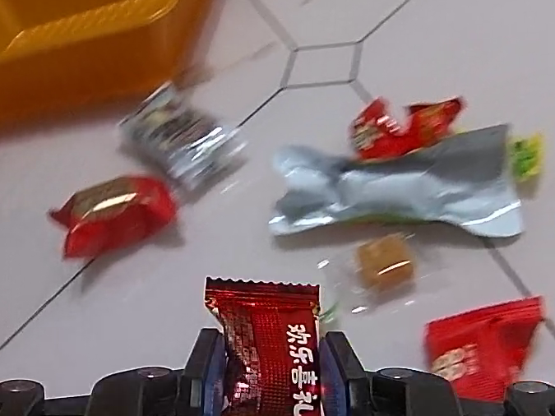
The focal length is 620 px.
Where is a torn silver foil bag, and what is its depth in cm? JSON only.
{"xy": [397, 188], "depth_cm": 26.9}
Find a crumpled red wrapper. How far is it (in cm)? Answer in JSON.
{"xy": [399, 133], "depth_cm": 29.9}
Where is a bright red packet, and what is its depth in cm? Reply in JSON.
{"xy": [483, 346], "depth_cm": 20.1}
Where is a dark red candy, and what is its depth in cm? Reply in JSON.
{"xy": [271, 375], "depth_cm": 13.5}
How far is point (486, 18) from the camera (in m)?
0.388
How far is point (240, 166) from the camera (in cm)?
34.6
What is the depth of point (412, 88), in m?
0.355
